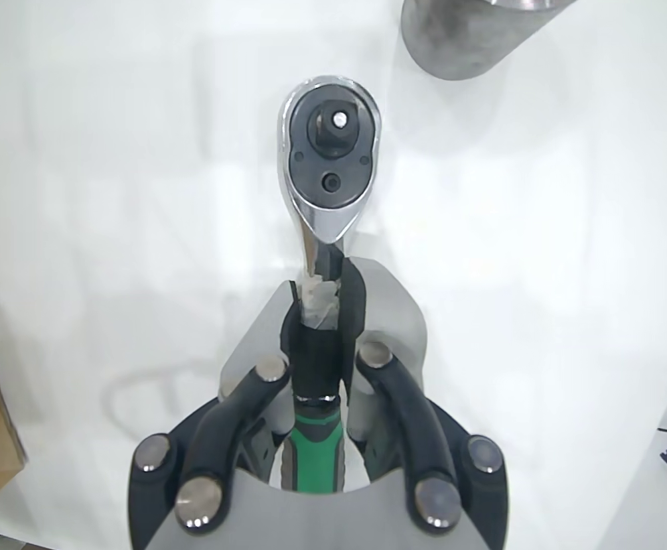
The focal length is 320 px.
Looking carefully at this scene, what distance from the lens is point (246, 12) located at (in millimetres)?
107

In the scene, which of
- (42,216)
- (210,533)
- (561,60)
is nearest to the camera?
(210,533)

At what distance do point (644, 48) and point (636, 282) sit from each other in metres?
0.09

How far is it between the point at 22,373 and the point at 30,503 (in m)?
0.12

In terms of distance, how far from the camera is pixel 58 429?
0.18 m

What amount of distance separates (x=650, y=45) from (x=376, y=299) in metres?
0.13

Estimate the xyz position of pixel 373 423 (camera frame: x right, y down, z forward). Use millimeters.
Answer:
(10, 39, 84)

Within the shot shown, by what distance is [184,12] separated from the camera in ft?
0.35

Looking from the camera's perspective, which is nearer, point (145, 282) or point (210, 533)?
point (210, 533)

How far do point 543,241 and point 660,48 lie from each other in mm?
80

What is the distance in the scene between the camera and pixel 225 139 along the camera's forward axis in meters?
0.12

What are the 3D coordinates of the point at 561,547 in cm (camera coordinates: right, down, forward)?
(12.2, 14.7, 16.3)

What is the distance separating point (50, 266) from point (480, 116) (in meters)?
0.20

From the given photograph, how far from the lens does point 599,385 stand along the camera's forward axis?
137mm

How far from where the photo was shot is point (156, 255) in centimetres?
13.8

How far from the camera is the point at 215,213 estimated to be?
0.424ft

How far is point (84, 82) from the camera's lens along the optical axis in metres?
0.12

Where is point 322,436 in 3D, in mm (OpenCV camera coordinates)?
(-5, 65, 129)

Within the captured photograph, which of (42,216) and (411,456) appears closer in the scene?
(411,456)

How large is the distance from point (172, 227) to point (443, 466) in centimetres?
12.6

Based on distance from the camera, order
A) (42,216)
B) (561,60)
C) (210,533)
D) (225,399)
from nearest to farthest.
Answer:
(210,533), (225,399), (561,60), (42,216)

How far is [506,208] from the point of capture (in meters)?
0.12

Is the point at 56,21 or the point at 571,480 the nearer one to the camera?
the point at 56,21
